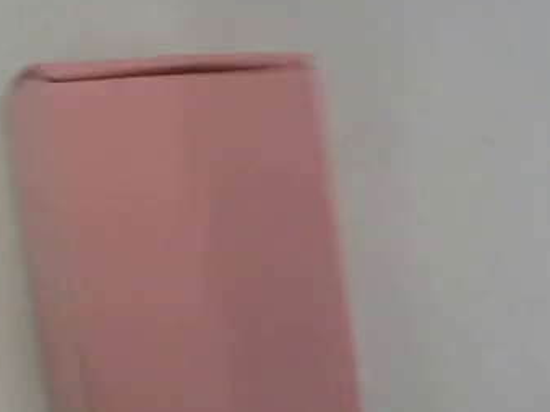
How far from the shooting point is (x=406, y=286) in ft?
1.049

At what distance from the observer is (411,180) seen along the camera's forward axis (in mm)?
328

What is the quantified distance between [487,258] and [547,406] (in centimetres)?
10.0

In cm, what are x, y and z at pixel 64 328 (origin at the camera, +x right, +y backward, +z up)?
(-6.6, -19.1, -3.8)

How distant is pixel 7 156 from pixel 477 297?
25.1cm

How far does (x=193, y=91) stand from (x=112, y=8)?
66 mm

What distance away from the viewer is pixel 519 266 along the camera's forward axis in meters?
0.372

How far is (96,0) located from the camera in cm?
24.0

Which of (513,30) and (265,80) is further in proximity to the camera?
(513,30)

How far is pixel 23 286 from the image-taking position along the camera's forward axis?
0.701 feet

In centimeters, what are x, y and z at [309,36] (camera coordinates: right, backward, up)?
(1.5, -29.8, 7.7)

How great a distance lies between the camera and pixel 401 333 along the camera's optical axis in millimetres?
315

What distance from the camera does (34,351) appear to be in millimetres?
213

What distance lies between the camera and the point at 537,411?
37.2 cm

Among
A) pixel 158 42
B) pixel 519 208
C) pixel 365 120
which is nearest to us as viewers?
pixel 158 42

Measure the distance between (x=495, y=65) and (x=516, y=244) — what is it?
101 millimetres

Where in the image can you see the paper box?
(185,283)
